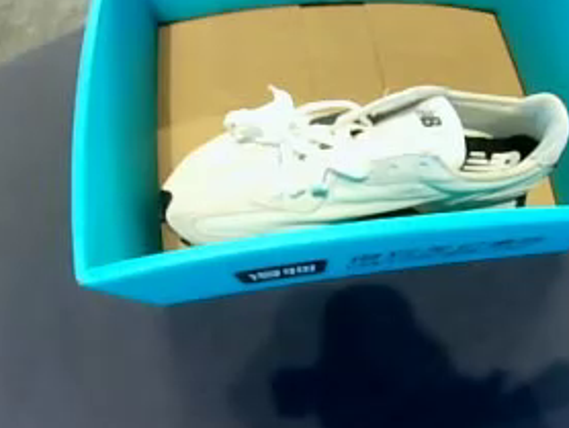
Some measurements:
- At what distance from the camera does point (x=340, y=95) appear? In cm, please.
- I'd estimate 38 cm.
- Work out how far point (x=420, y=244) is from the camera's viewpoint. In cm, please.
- Roughly 25 cm from the viewpoint.
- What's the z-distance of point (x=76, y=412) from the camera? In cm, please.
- About 32 cm.
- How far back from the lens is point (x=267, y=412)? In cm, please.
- Looks like 31 cm.
